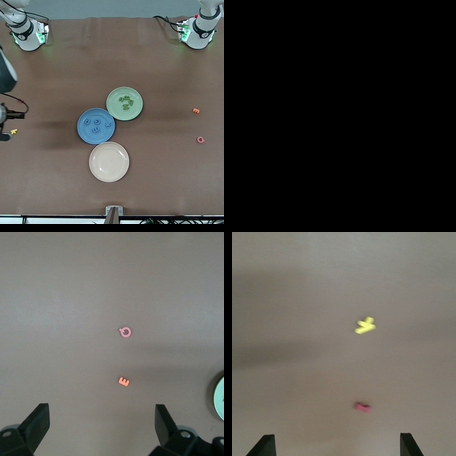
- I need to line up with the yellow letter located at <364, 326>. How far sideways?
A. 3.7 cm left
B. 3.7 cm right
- B.
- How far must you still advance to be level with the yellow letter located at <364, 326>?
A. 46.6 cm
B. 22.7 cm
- B.
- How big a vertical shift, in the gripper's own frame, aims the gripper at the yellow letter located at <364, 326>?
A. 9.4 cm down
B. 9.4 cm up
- B.
